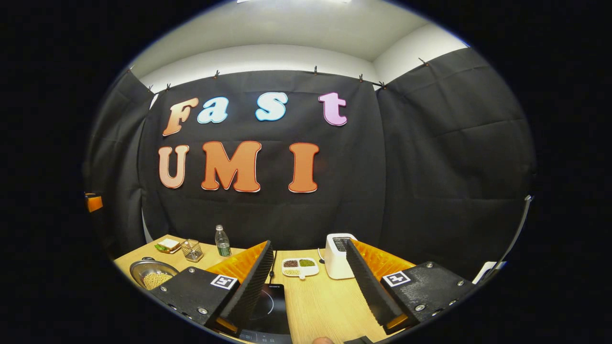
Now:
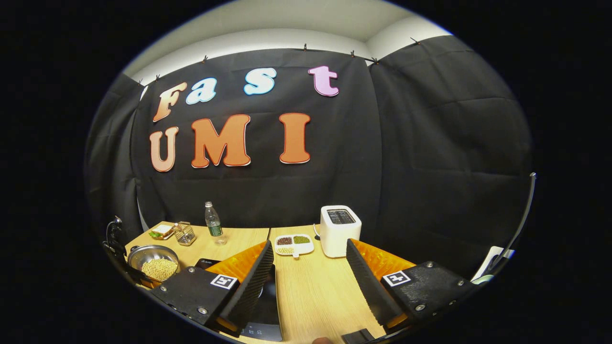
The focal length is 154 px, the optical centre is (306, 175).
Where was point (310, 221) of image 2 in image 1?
[315, 246]
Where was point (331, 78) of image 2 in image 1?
[340, 106]
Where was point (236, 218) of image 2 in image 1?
[245, 241]
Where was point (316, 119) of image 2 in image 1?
[325, 149]
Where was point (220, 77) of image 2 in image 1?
[232, 98]
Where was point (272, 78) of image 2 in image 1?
[284, 104]
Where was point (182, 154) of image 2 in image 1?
[192, 173]
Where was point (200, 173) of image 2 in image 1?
[209, 194]
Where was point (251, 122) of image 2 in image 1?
[262, 149]
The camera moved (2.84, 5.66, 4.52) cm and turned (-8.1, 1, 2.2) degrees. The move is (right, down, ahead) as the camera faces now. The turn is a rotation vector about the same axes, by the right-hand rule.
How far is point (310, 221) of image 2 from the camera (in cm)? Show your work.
Match in image 1: (315, 246)
Lens distortion: too large to triangulate
Depth ≈ 89.3 cm
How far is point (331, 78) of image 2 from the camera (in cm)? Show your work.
Match in image 1: (340, 106)
Lens distortion: too large to triangulate
Depth ≈ 80.8 cm
